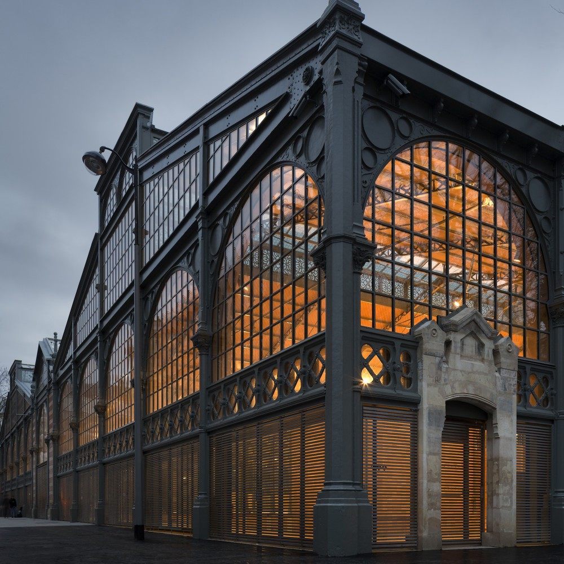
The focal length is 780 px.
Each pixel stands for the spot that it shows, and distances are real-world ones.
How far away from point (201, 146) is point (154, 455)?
44.5 feet

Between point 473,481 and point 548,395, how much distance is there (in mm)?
4349

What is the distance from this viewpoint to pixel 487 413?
21641 millimetres

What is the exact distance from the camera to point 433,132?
22.1 meters

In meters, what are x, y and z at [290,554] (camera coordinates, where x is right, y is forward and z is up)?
(0.20, 17.92, -6.25)

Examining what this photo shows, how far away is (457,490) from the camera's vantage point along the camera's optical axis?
20531 mm

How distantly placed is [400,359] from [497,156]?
7920mm

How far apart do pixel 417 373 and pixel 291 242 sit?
5.19 metres

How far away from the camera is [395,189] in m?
21.0

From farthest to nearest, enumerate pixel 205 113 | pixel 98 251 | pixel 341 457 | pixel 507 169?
1. pixel 98 251
2. pixel 205 113
3. pixel 507 169
4. pixel 341 457

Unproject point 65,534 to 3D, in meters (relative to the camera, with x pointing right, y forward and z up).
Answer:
(-8.35, 30.09, -9.71)

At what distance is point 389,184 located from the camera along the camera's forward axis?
20906 mm

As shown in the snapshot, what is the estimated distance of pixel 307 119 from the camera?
21531 millimetres

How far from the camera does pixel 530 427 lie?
74.6 feet

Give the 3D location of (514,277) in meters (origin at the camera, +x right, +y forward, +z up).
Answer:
(7.09, 23.83, 0.15)

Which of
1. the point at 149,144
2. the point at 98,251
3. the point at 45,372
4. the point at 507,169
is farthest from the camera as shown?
the point at 45,372

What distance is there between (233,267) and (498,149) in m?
9.41

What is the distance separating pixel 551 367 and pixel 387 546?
28.5 ft

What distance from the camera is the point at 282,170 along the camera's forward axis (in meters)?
23.2

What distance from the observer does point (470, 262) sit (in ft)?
74.1

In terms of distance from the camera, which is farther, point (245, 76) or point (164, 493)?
point (164, 493)

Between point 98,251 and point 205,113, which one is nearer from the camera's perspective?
point 205,113
